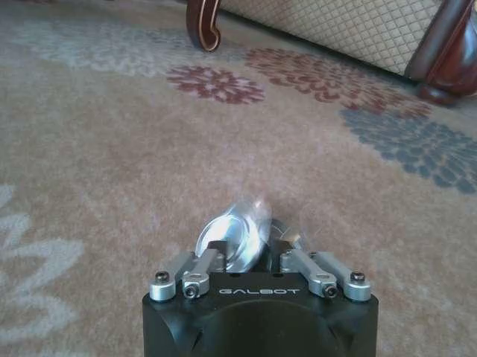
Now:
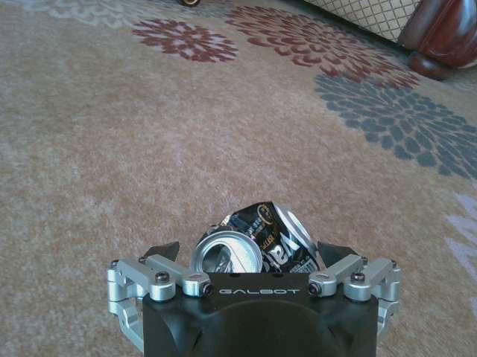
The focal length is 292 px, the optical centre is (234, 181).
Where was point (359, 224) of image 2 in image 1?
[426, 256]
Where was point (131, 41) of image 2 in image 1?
[169, 88]
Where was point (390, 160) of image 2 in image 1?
[433, 189]
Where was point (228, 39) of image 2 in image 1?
[252, 81]
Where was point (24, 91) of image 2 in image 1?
[88, 142]
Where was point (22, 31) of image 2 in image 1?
[72, 86]
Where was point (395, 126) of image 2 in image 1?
[426, 155]
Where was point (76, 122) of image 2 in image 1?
[142, 170]
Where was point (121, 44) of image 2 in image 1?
[161, 92]
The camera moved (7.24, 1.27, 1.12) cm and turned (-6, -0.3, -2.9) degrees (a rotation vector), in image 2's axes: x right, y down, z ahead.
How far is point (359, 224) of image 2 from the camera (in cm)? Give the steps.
Match in image 1: (426, 256)
Lens distortion: small
With the camera's turn undone = (426, 256) rotated by (6, 0.3, 2.9) degrees = (421, 234)
Parallax in x = 421 - 359 = 62 px
Pixels from centre = 421 - 234 = 187 px
Depth = (focal length * move right - pixels from centre * move ahead) / parallax = (292 * 7.24 - 187 * 1.12) / 62 = (2114.08 - 209.44) / 62 = 1904.64 / 62 = 30.7 cm
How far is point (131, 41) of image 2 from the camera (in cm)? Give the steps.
Match in image 1: (169, 88)
Lens distortion: small
With the camera's turn undone = (169, 88) rotated by (6, 0.3, 2.9) degrees = (174, 50)
Parallax in x = 174 - 131 = 43 px
Pixels from centre = 174 - 234 = -60 px
Depth = (focal length * move right - pixels from centre * move ahead) / parallax = (292 * 7.24 - (-60) * 1.12) / 43 = (2114.08 - (-67.2)) / 43 = 2181.28 / 43 = 50.7 cm
